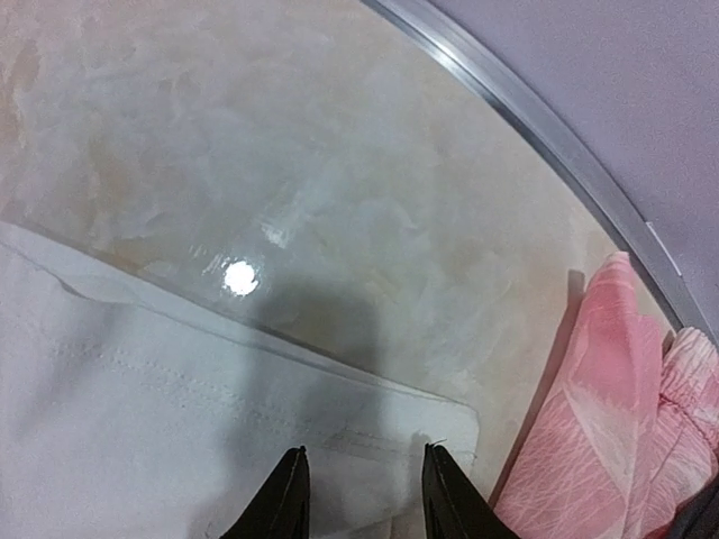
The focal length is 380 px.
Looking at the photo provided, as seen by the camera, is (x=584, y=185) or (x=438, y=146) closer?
(x=438, y=146)

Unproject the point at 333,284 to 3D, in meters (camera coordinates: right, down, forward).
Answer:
(-0.008, 0.005, 0.111)

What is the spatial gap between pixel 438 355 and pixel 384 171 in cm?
6.0

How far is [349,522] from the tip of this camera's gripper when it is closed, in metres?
0.029

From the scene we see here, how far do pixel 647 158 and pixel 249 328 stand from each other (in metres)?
0.184

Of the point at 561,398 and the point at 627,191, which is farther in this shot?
the point at 627,191

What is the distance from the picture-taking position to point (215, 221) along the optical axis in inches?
4.18

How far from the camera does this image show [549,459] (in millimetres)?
100

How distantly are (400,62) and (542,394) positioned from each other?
0.131m

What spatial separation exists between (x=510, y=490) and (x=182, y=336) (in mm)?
114

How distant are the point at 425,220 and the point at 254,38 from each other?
8.9 cm

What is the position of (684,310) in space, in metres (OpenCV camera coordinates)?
(0.195, 0.026, 0.173)

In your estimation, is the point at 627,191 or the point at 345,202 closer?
the point at 345,202

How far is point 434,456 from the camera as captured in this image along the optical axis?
83mm

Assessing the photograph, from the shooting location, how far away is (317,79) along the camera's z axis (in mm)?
119

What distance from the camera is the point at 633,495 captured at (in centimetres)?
8.8

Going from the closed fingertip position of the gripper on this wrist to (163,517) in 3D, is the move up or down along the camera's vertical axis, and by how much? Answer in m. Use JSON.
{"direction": "down", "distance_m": 0.024}

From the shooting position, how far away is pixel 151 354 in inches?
3.82

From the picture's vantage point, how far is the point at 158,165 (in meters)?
0.104

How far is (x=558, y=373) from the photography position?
0.116 metres

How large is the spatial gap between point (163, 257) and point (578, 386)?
13.1 cm

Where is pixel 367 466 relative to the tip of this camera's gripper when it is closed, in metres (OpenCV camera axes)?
(0.001, 0.008, 0.013)

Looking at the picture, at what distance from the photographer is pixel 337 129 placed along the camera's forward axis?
0.387 feet

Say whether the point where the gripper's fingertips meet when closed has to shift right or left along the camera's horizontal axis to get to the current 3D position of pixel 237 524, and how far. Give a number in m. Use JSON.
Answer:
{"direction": "left", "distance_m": 0.024}

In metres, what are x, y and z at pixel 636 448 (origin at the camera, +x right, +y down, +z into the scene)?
(0.083, 0.055, 0.086)
